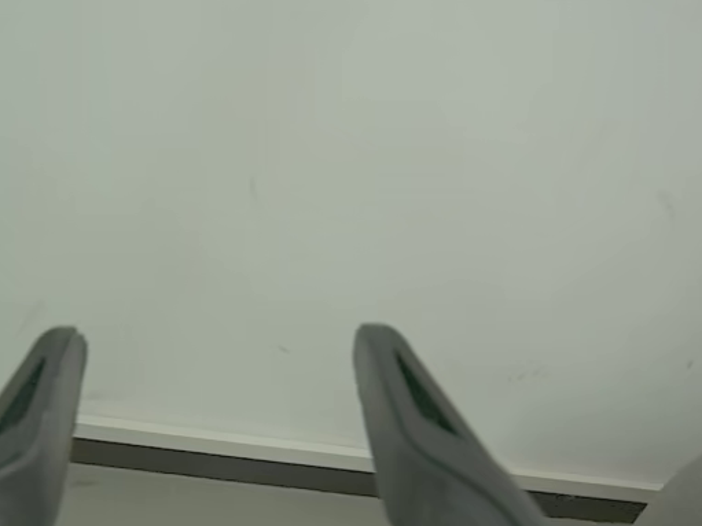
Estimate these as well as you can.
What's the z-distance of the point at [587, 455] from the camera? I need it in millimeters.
~927mm
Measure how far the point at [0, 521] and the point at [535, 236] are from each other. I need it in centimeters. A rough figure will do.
~73cm
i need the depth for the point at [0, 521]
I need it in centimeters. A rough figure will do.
~7cm
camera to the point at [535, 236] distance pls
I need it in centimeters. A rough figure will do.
~76cm
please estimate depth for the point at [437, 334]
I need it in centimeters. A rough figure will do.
~79cm
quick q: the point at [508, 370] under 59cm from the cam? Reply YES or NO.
NO
